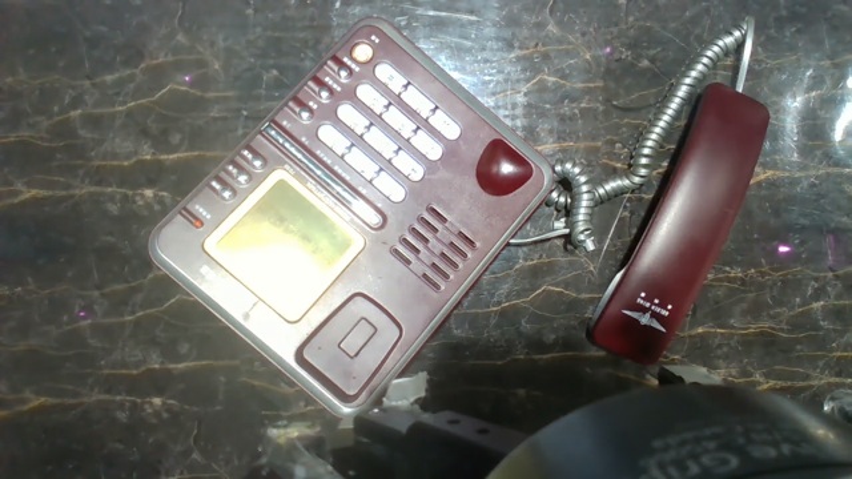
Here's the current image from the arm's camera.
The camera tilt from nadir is 2°.
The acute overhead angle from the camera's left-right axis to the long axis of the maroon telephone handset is 63°.
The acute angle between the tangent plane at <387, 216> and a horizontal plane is 13°.
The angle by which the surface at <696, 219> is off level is 3°.
